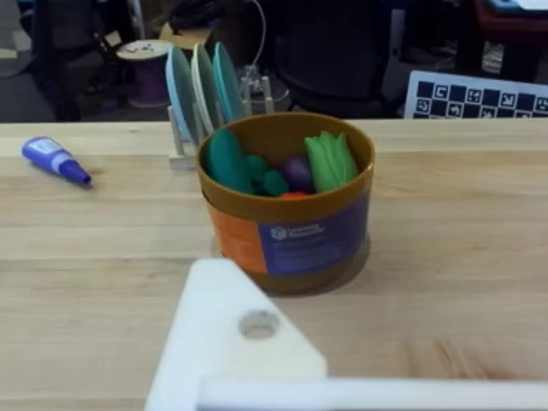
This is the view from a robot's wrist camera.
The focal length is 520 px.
Query: I'd like the distance from the camera to point (x=123, y=84). Round it.
Result: 3.12 metres.
Query: At what distance from the camera does point (x=515, y=96) appear? Round it.
Result: 1.51 metres.
Query: Depth check: which is nearer the camera, point (x=464, y=371) or point (x=518, y=137)?
Result: Point (x=464, y=371).
